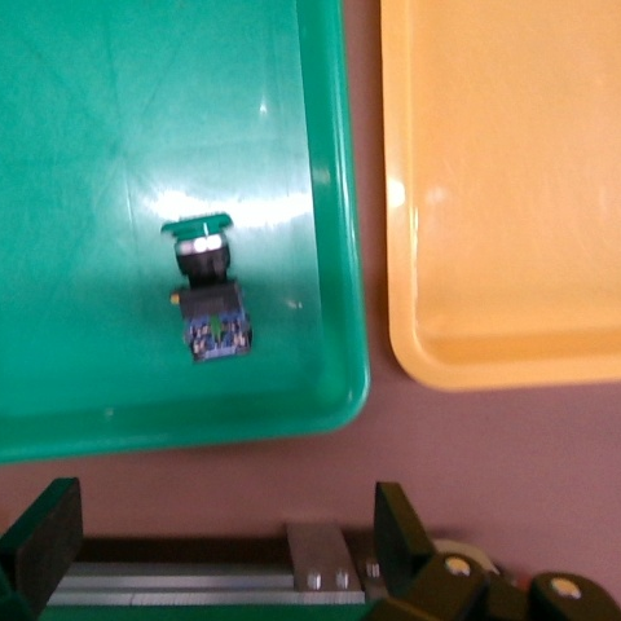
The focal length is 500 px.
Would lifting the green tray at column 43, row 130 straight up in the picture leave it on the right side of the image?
no
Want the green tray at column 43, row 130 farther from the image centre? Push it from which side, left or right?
right
